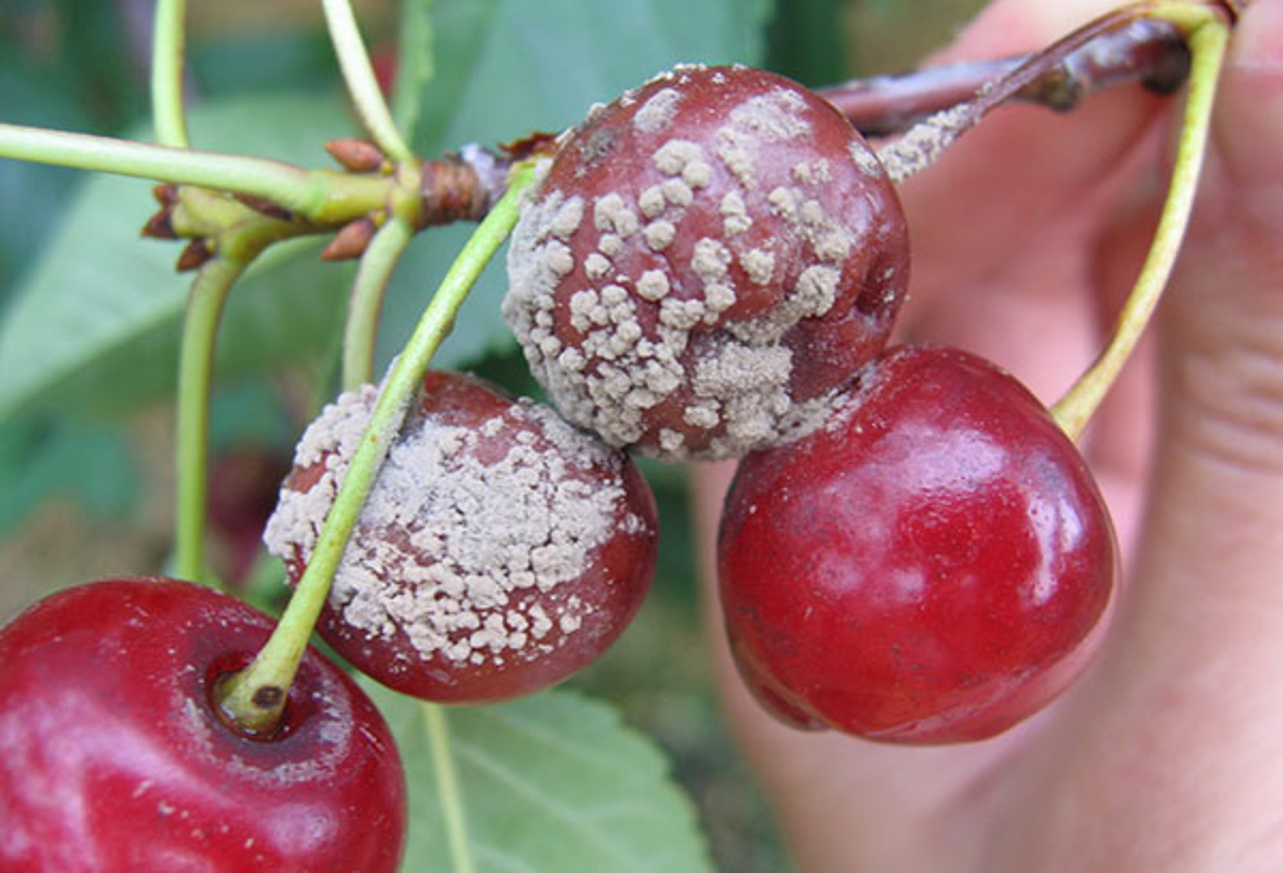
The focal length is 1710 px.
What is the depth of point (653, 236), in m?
0.09
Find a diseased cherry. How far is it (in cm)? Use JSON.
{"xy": [708, 264], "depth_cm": 8.5}
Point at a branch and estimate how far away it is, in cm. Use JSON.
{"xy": [1050, 88], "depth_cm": 11.0}
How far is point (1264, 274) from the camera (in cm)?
11.6
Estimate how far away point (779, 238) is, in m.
0.09
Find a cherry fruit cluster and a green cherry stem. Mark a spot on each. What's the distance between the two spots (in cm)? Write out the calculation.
Cherry fruit cluster: pixel (826, 420), depth ≈ 9.5 cm
Green cherry stem: pixel (358, 482), depth ≈ 8.6 cm
Offset across the image ≈ 2.5 cm
Depth offset = 9.5 - 8.6 = 0.9 cm
Total distance = sqrt(offset across the image^2 + depth offset^2) = sqrt(2.5^2 + 0.9^2) = 2.7 cm
